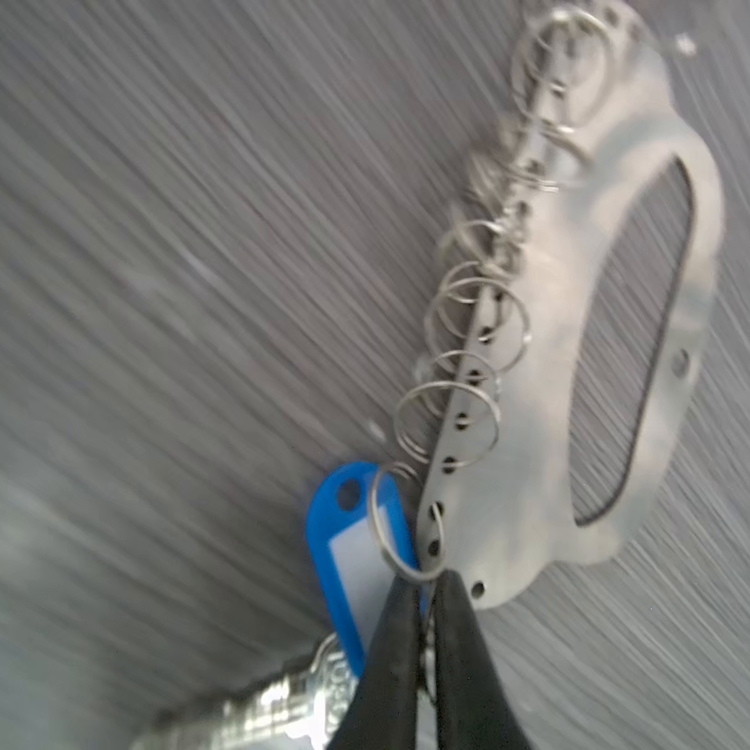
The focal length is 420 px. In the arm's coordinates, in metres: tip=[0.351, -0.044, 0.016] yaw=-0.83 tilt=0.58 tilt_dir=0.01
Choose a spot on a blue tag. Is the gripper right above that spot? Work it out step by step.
Blue tag: pixel (350, 552)
Where the gripper would land: (407, 582)
Offset right in the picture ~ -0.015 m
Offset up in the picture ~ 0.014 m
Picture right, in the arm's axes = (cos(yaw), sin(yaw)) = (cos(-0.83), sin(-0.83)) = (0.675, -0.738)
Picture up, in the arm's axes = (-sin(yaw), cos(yaw)) = (0.738, 0.675)
Move = offset right * picture right + offset up * picture up = -0.015 * (0.675, -0.738) + 0.014 * (0.738, 0.675) = (0.000, 0.021) m
Target = tip + move = (0.351, -0.044) + (0.000, 0.021) = (0.351, -0.023) m
Length of the move = sqrt(0.000**2 + 0.021**2) = 0.021 m
Lined up (within 0.02 m)? 0.021 >= 0.02, so no
